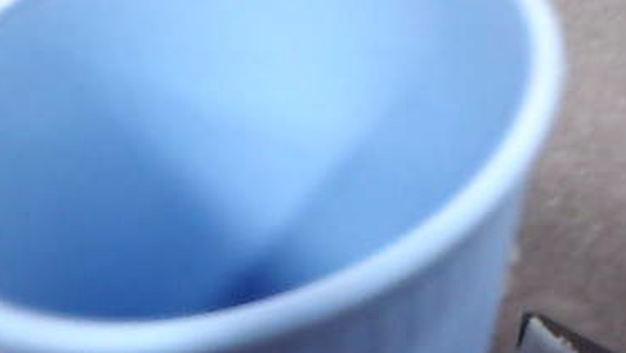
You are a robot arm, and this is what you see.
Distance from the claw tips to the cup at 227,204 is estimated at 2.9cm.
